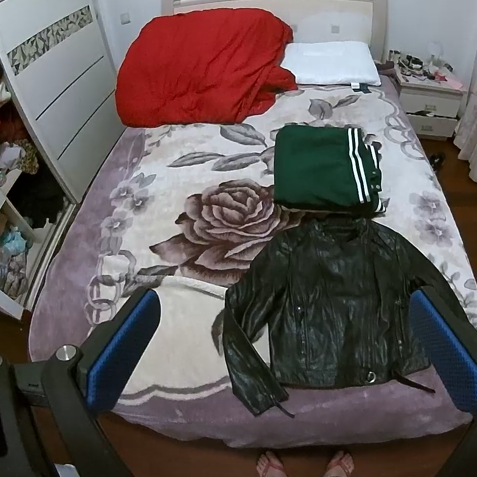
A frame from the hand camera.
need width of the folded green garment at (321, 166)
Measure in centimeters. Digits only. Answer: 33.4
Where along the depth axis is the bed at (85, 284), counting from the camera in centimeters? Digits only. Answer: 81.7
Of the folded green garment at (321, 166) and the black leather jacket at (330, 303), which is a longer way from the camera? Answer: folded green garment
